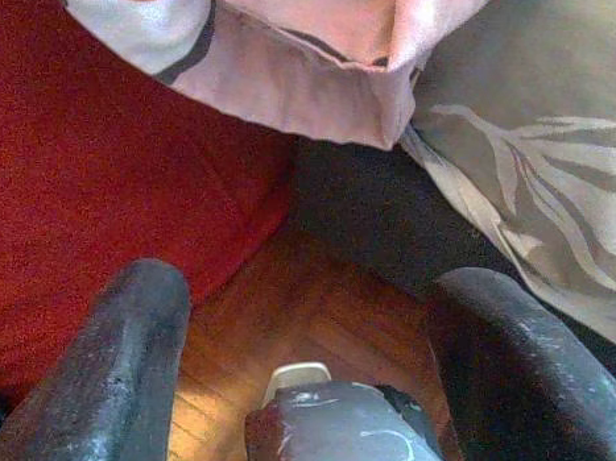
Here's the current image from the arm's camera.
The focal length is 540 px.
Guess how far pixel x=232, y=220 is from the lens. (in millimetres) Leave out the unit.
535
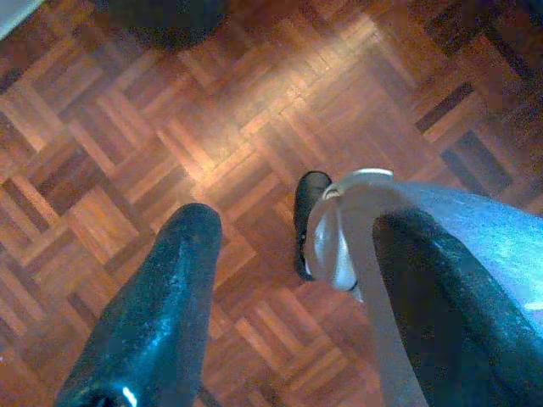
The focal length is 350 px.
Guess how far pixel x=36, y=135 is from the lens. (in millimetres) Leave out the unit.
674
